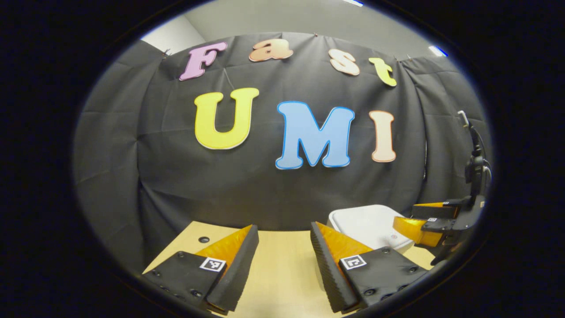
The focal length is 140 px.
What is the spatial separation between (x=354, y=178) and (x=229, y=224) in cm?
67.7

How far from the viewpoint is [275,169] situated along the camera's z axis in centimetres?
59.6

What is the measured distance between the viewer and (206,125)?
565mm

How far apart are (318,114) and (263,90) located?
0.944 feet

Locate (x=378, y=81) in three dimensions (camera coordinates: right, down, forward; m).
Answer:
(0.594, -0.564, 0.578)

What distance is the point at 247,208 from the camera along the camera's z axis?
0.617 meters

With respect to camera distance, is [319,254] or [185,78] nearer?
[319,254]

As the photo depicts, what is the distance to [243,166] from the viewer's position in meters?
0.590

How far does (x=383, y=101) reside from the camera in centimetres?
58.9

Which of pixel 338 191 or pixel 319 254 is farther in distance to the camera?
pixel 338 191

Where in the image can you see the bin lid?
(366, 223)

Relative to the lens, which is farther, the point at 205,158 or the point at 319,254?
the point at 205,158

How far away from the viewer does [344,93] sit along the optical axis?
581 mm

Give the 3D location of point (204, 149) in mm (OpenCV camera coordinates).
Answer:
(-351, -71, 571)

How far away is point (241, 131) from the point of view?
22.75 inches

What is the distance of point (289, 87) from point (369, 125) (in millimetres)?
454

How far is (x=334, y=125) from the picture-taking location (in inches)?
23.04

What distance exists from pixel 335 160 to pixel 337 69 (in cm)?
57.7
